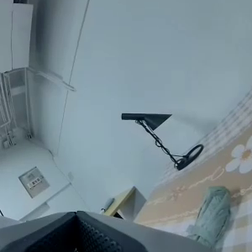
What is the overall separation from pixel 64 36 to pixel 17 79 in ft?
4.039

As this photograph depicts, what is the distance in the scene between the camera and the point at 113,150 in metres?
1.396

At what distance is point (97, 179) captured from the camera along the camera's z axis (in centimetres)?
176.6

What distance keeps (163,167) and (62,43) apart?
62.37 inches

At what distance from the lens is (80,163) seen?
1.826m

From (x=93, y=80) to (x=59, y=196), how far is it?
2.073 metres

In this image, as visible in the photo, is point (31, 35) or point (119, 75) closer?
point (119, 75)

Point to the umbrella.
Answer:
[211,217]

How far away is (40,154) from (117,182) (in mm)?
1779

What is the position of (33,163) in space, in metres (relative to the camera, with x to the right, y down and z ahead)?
(-1.798, 0.715, 1.973)

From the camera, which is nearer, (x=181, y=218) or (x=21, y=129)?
(x=181, y=218)

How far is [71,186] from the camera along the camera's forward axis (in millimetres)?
2133

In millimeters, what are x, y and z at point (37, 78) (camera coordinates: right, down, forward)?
(-1238, -774, 1559)

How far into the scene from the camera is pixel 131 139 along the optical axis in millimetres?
1236

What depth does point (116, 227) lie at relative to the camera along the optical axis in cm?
7.0

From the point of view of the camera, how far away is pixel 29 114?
77.70 inches

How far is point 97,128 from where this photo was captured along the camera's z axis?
4.571 feet

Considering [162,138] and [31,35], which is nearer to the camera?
[162,138]
